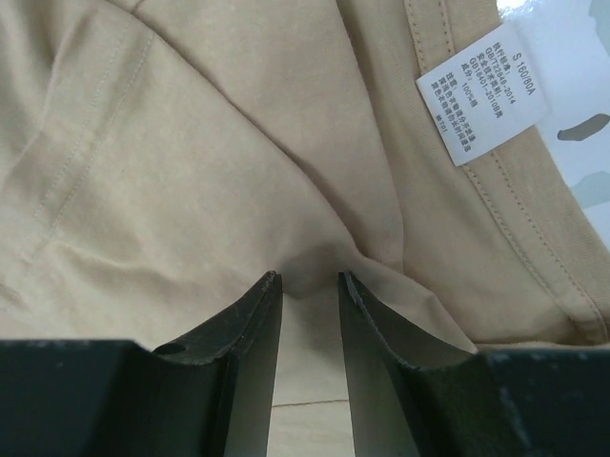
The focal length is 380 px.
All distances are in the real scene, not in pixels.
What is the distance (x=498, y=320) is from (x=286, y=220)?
3.72 inches

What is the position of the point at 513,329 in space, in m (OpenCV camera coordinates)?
(0.082, 0.039, 0.151)

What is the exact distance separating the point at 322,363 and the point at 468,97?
0.395 ft

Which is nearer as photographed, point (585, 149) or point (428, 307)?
point (585, 149)

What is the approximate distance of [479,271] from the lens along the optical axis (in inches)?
5.66

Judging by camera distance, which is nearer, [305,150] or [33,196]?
[305,150]

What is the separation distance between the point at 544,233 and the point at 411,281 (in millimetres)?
50

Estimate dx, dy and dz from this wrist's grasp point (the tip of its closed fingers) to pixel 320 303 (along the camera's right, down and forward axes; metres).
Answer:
(0.005, 0.011, 0.006)

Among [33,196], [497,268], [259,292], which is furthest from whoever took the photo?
[33,196]

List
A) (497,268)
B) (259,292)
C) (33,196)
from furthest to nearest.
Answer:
(33,196)
(497,268)
(259,292)

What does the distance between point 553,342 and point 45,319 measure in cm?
23.9

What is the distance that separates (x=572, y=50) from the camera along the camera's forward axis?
0.355 feet

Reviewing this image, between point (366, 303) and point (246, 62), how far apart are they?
0.293 ft

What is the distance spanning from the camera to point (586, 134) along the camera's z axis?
116mm

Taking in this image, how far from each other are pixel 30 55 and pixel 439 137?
0.514 ft

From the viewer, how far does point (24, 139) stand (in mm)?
160

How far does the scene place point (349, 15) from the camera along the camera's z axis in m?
0.115

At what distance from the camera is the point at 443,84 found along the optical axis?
0.119 meters

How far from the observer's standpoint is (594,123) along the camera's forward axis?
115mm

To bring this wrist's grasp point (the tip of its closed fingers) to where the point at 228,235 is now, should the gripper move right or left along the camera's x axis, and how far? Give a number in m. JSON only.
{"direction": "left", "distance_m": 0.033}

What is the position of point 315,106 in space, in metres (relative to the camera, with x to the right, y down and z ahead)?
(0.001, -0.044, 0.128)

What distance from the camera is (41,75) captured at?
0.478 feet

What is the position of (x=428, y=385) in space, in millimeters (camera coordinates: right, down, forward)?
(14, 19, 46)

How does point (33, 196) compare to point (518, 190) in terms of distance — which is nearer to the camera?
point (518, 190)

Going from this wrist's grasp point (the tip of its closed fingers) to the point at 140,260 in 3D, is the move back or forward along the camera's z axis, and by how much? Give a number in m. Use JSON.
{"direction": "forward", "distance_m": 0.019}

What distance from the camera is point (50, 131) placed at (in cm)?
15.6

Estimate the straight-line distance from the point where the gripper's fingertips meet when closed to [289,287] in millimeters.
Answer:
10
